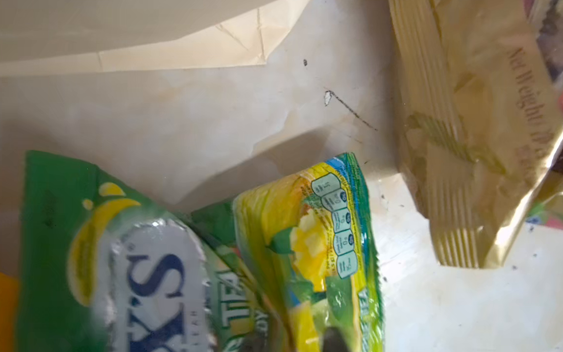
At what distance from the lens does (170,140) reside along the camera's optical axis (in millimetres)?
156

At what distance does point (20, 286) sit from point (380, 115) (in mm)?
168

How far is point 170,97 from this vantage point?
156 mm

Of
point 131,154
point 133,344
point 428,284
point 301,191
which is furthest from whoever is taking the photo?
point 428,284

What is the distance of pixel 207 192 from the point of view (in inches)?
6.33

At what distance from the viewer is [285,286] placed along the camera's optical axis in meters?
0.116

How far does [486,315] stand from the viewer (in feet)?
0.671

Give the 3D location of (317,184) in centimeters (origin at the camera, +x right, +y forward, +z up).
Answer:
(1.5, 13.3, -0.3)

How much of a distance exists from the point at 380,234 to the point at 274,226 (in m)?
0.087

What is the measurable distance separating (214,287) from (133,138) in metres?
0.078

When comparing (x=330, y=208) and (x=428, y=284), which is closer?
(x=330, y=208)

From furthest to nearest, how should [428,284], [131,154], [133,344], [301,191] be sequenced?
[428,284], [131,154], [301,191], [133,344]

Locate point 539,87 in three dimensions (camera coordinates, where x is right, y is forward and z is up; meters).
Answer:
(0.089, 0.111, 0.029)

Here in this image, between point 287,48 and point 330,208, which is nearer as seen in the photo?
point 330,208

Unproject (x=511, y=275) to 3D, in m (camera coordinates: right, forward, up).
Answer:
(0.147, 0.209, -0.059)

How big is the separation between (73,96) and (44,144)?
23mm

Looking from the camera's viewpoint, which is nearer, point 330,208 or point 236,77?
point 330,208

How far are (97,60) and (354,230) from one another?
0.433ft

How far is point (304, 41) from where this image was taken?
17.1cm

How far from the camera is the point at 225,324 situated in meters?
0.114

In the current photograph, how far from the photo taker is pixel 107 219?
106 mm

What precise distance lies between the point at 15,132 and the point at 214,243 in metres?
0.097

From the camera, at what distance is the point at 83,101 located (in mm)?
147
